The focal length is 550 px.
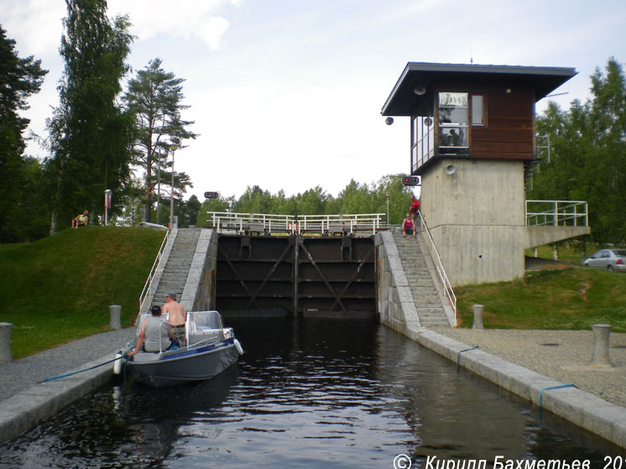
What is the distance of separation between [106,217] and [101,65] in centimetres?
1047

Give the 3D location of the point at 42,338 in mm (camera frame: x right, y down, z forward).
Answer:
(-7454, 2866, 15192)

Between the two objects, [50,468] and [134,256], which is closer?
[50,468]

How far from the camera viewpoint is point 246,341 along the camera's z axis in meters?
18.4

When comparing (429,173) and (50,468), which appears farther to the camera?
(429,173)

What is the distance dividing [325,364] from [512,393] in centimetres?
510

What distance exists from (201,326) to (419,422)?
6365 mm

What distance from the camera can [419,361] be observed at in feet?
46.0

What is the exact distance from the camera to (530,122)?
934 inches

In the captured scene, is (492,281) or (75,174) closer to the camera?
(492,281)

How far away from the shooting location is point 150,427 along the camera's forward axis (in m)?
8.23

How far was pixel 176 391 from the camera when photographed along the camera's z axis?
426 inches

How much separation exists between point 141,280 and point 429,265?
488 inches

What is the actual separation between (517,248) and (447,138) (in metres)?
5.52

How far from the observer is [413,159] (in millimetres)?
28336

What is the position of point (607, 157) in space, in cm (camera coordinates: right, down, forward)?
(1842, -482, 3419)

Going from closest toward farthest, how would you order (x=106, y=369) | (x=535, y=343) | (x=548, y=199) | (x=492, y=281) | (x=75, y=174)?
(x=106, y=369) → (x=535, y=343) → (x=492, y=281) → (x=75, y=174) → (x=548, y=199)

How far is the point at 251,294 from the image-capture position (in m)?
28.1

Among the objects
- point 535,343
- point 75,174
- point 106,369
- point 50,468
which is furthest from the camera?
point 75,174

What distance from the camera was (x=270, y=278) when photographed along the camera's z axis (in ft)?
92.9

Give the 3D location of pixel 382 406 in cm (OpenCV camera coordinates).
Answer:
(119, 295, 943)

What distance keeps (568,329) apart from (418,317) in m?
5.00

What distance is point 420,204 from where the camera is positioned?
93.8ft
